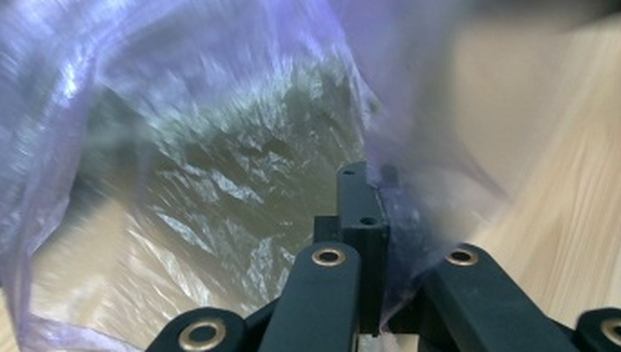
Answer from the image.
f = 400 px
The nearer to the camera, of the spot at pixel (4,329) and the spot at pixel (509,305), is the spot at pixel (509,305).
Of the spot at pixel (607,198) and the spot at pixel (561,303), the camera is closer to the spot at pixel (561,303).
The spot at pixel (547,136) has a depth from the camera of 33 cm.
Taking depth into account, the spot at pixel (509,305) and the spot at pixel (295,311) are 3 cm apart.
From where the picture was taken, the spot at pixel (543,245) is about 26 cm away.
